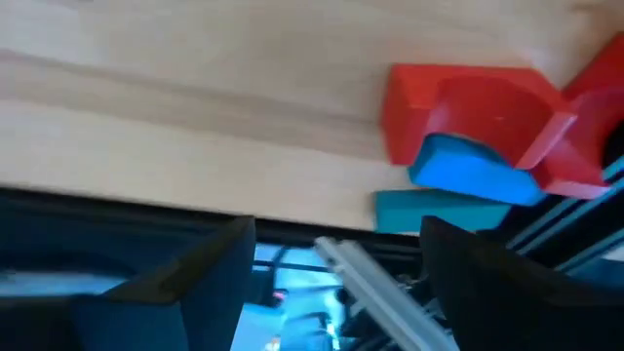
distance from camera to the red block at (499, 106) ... 11.8 centimeters
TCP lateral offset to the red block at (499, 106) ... right: 6.0 centimeters
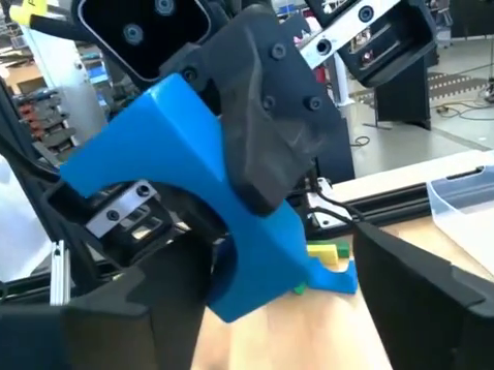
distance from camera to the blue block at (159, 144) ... 7.5 centimeters
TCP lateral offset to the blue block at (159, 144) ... left: 3.1 centimeters
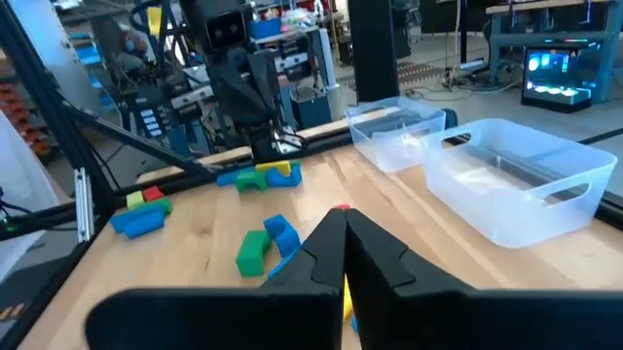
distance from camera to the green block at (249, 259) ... 39.9 centimeters
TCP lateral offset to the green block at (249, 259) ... left: 8.9 centimeters
